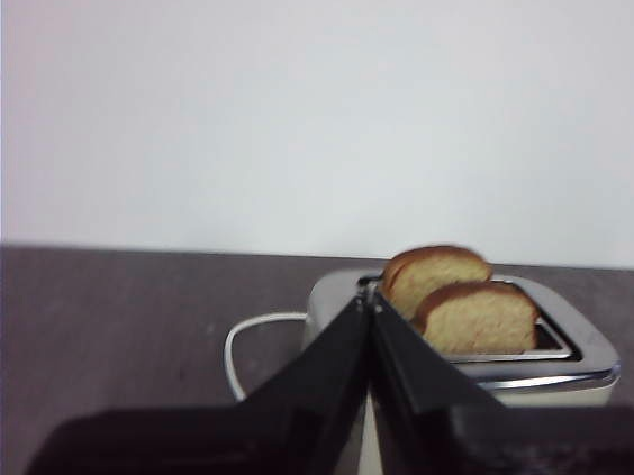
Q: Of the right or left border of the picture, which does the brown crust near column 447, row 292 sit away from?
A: left
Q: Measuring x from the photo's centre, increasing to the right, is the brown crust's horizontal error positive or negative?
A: positive
